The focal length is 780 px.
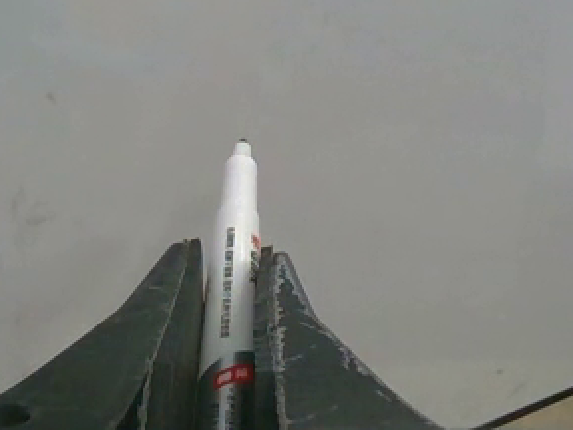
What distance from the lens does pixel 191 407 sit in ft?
0.368

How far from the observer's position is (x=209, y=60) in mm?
210

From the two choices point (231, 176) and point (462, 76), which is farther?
point (462, 76)

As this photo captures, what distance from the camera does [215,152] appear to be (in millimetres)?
226

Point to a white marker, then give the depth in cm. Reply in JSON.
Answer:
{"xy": [237, 192], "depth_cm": 16.8}

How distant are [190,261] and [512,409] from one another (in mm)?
300

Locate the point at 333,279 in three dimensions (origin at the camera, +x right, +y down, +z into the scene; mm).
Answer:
(16, 23, 279)

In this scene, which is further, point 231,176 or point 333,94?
point 333,94

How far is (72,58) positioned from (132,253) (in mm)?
64

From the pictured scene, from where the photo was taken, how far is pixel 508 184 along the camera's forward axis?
303 millimetres

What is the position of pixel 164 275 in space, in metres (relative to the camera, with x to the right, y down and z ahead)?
(-0.019, 0.009, 0.123)

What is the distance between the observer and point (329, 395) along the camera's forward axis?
8.4 centimetres

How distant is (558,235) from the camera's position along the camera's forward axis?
0.338 metres

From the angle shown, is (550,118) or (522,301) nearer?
(550,118)

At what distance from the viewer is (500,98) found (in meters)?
0.276

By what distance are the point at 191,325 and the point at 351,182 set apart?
0.139 m

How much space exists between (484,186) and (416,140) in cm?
4.6

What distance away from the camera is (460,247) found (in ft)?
1.007
